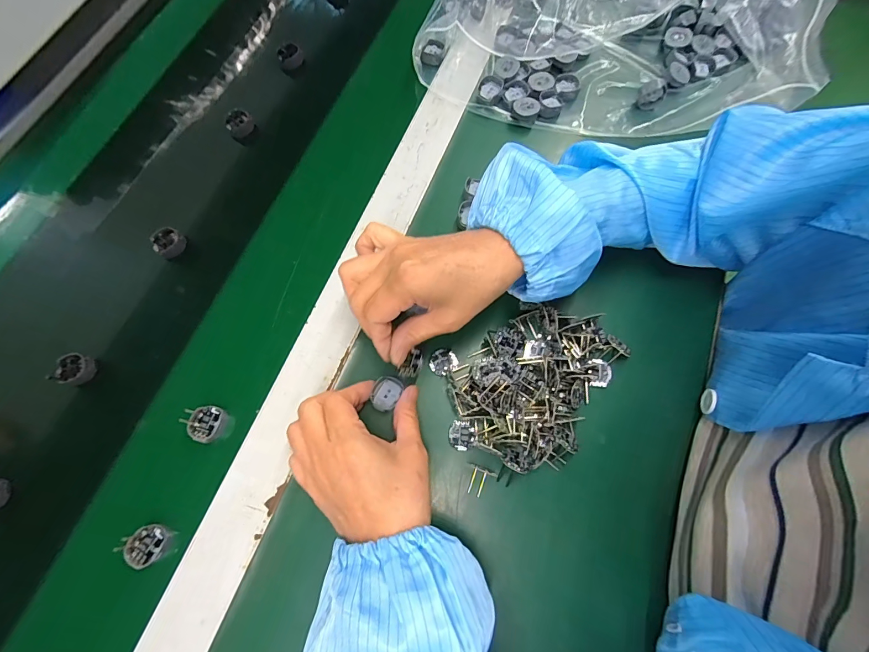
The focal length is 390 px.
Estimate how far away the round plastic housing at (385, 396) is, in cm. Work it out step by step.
Opposite edges: (394, 377), (377, 411)
Actual span ≈ 3.1 cm
Apparent span = √((394 − 377)² + (411 − 377)²) = 38 px
Distance from the camera = focal length × actual span ÷ apparent span = 390 × 3.1 ÷ 38 = 31.8 cm
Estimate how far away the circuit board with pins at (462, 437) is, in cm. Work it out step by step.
Opposite edges: (462, 419), (462, 451)
Actual span ≈ 2.6 cm
Apparent span = 451 − 419 = 32 px
Distance from the camera = focal length × actual span ÷ apparent span = 390 × 2.6 ÷ 32 = 31.7 cm
